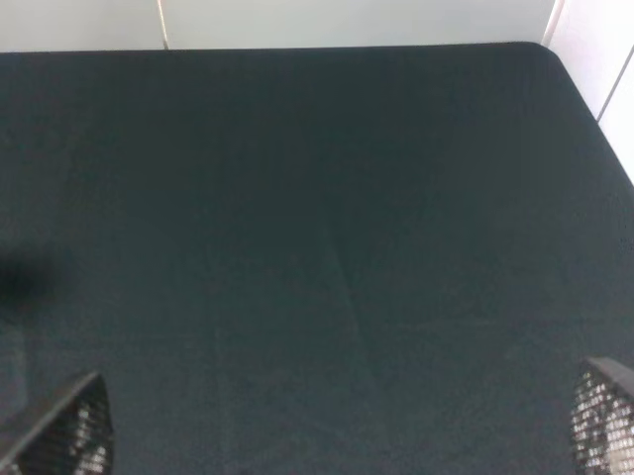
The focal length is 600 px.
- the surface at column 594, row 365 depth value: 99 millimeters.
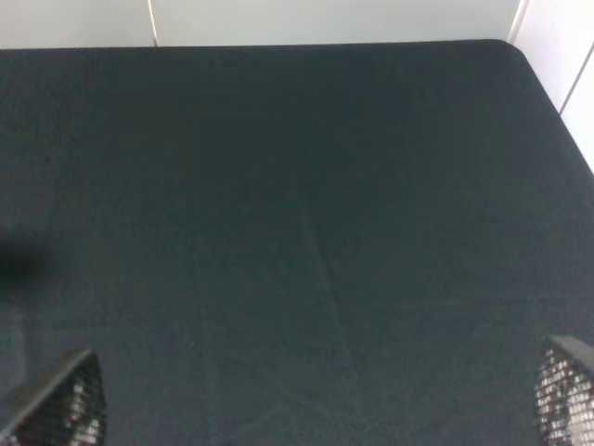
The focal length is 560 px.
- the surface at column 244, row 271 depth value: 438 millimeters.
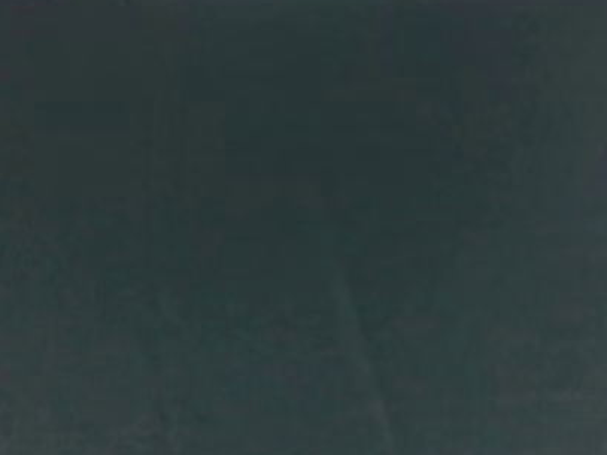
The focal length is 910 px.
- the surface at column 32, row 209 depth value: 493 millimeters.
